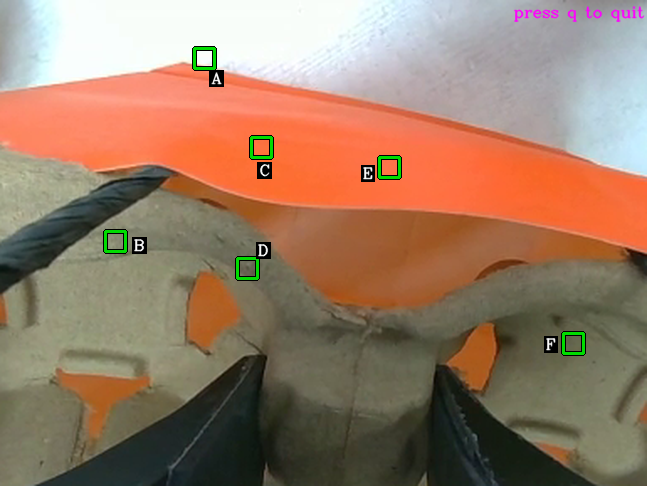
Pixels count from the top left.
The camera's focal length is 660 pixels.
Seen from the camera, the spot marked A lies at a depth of 0.349 m.
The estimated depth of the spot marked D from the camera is 0.105 m.
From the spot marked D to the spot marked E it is 0.030 m.
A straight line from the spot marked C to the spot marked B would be 0.028 m long.
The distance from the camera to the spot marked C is 0.113 m.
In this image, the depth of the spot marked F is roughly 0.151 m.
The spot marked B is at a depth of 0.103 m.
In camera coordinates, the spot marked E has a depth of 0.115 m.
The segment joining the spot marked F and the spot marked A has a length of 0.259 m.
